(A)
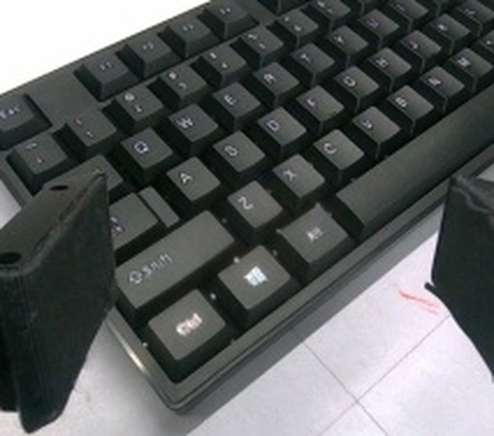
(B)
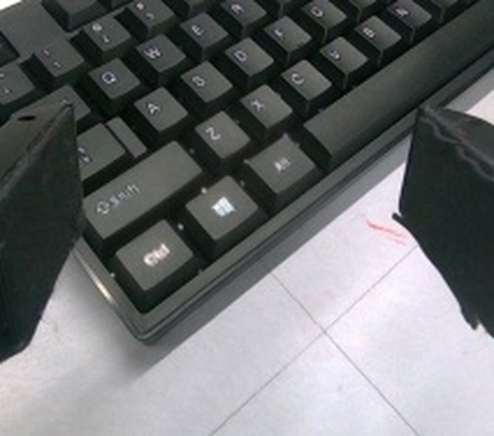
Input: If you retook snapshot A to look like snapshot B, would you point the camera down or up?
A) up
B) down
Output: B
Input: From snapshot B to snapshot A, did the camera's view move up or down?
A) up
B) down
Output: A
